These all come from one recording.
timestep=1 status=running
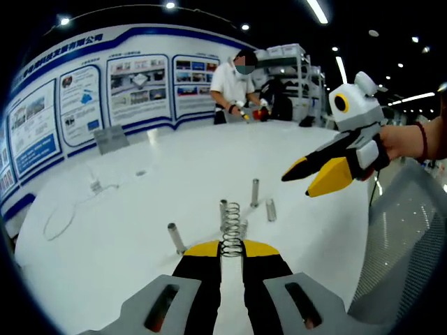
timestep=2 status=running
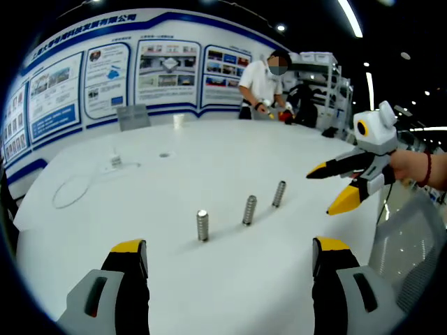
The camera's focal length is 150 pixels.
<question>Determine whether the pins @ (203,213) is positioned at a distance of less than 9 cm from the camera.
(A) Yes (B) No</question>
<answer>B</answer>
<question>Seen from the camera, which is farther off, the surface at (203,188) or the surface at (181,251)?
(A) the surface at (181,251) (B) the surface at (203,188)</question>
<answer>B</answer>
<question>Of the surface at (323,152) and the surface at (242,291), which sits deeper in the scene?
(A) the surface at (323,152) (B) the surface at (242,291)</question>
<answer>A</answer>
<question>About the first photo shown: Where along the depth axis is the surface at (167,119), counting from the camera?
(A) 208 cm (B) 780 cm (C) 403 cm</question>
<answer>A</answer>
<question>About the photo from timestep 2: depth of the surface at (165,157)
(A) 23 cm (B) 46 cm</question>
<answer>B</answer>
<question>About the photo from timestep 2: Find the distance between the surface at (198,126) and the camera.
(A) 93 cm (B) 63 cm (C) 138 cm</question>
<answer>A</answer>
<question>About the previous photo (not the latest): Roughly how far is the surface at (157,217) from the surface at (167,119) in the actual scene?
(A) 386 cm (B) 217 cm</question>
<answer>B</answer>
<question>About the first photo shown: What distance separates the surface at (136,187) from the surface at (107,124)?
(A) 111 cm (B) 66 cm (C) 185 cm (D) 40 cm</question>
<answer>C</answer>
